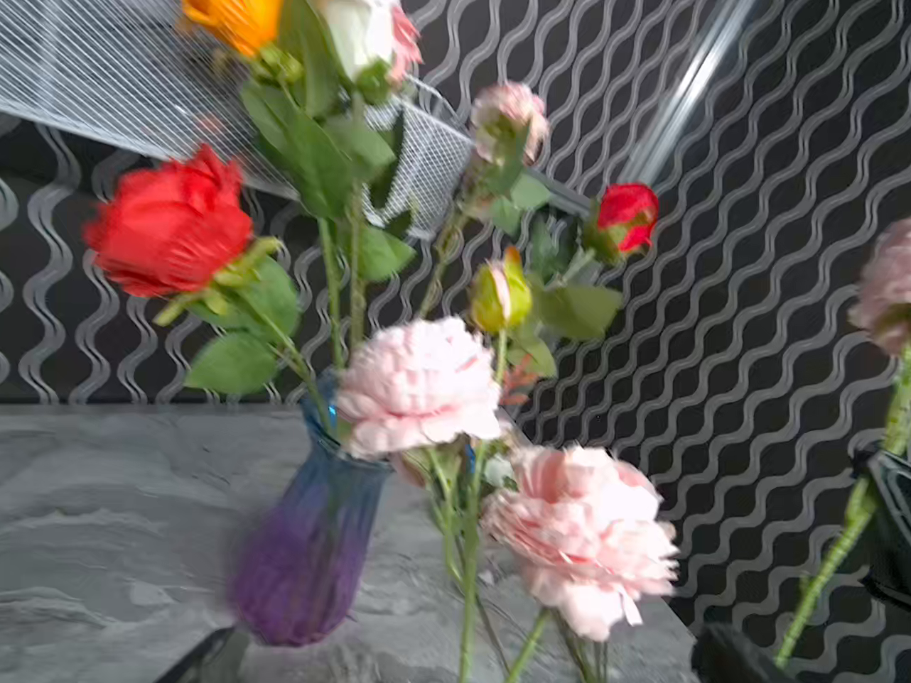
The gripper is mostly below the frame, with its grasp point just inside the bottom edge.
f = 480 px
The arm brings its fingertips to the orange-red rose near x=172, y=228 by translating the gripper 143 millimetres to the left, 50 millimetres up and 168 millimetres forward.
